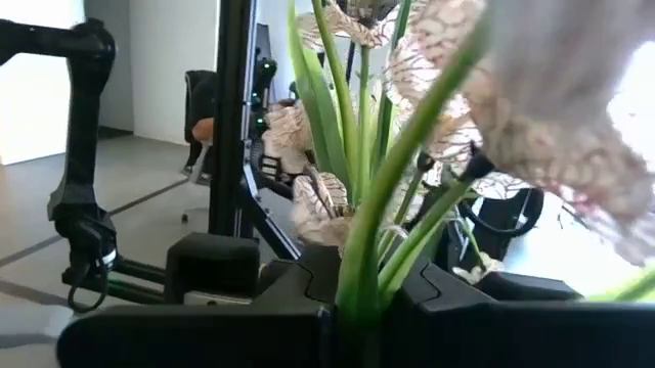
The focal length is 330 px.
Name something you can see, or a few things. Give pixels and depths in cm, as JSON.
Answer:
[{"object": "green stems", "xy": [360, 255], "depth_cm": 7.0}]

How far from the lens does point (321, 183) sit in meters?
0.099

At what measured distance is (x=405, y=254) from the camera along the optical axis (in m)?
0.077

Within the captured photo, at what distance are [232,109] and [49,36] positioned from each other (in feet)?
0.954

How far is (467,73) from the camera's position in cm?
6.5

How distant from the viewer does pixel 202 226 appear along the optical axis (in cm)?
244.9

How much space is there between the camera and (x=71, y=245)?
1.721 feet

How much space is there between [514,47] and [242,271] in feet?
0.473

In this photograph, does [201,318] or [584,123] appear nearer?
[201,318]

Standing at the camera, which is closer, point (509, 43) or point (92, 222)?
point (509, 43)

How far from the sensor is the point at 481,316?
4.4 cm

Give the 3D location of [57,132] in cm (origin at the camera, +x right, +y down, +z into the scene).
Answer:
(-271.1, -48.7, 332.7)

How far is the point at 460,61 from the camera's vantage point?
0.066 metres

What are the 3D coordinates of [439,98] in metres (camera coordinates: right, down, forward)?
(0.023, -0.017, 0.067)

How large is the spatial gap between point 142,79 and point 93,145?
3963 mm

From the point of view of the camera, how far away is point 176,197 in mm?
2839

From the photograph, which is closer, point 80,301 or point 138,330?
point 138,330

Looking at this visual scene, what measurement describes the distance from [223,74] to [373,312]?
1.270ft
